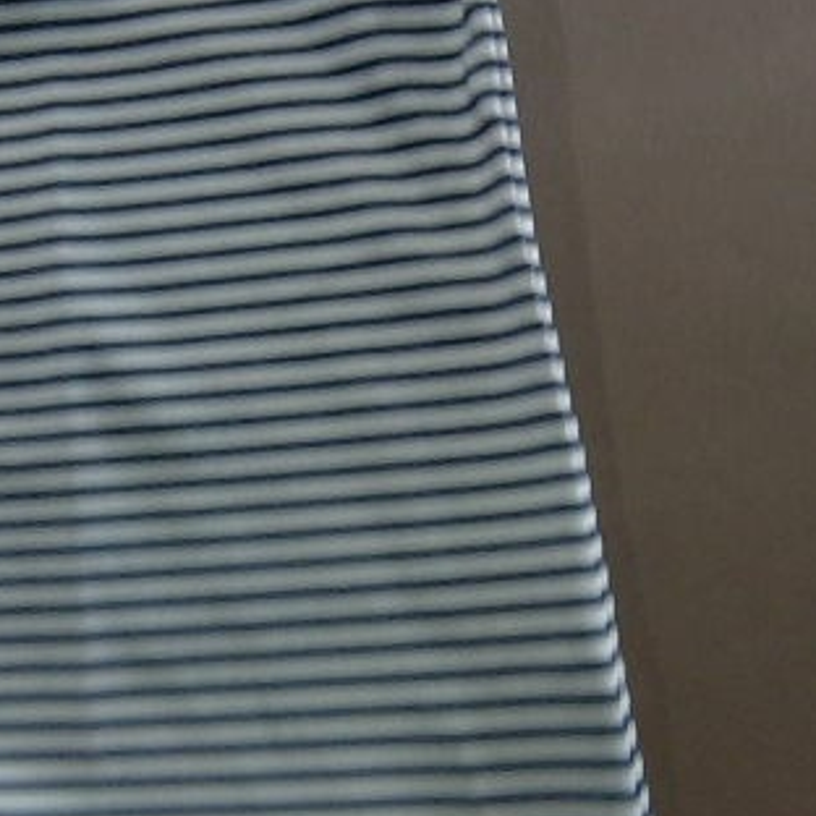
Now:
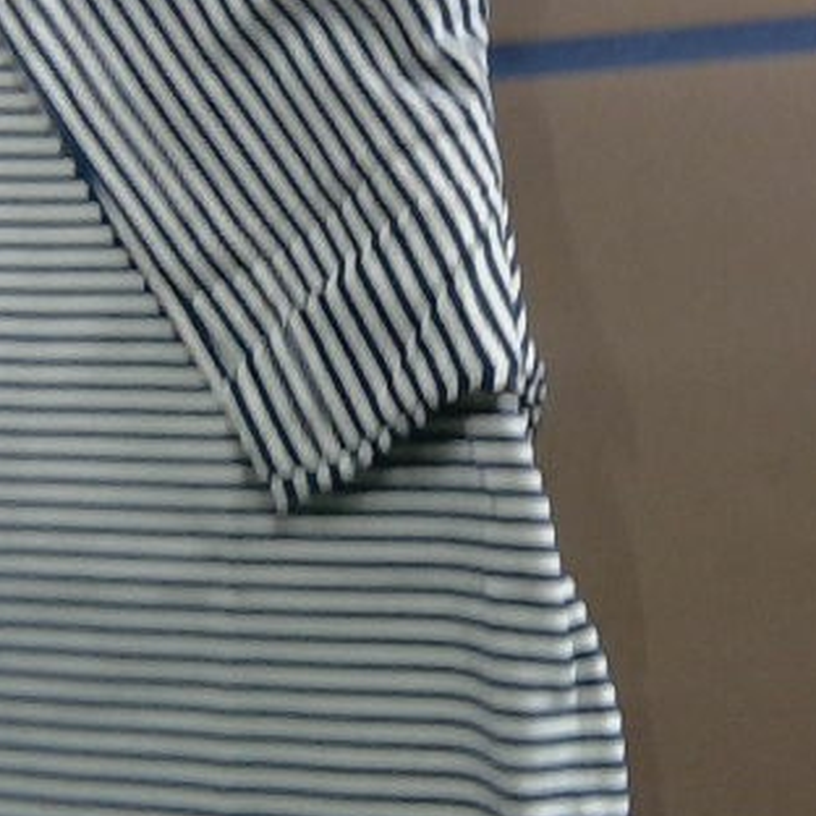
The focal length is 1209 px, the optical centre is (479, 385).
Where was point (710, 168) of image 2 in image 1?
out of view
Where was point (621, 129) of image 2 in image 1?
out of view
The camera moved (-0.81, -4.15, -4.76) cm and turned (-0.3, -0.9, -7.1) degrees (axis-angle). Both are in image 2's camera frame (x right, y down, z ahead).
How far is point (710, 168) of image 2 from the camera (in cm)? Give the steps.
Match in image 1: out of view, so can't triangulate
Estimated depth ≈ 31.0 cm
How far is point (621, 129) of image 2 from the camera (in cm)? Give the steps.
Match in image 1: out of view, so can't triangulate
Estimated depth ≈ 31.4 cm
